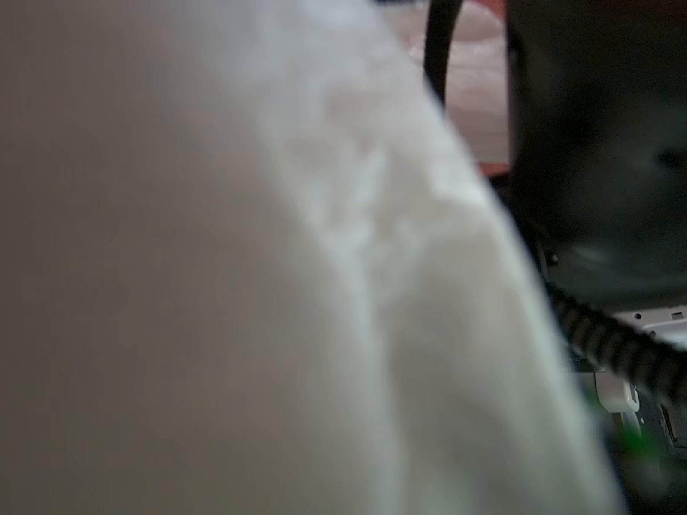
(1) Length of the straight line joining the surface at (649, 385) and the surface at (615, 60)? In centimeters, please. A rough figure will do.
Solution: 5 centimeters.
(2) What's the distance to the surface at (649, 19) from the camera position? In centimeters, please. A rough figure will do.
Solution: 3 centimeters.
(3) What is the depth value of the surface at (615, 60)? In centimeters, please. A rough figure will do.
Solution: 4 centimeters.
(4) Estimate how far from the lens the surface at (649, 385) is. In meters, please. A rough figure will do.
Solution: 0.04 meters.
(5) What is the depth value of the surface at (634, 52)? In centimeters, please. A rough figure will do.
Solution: 4 centimeters.
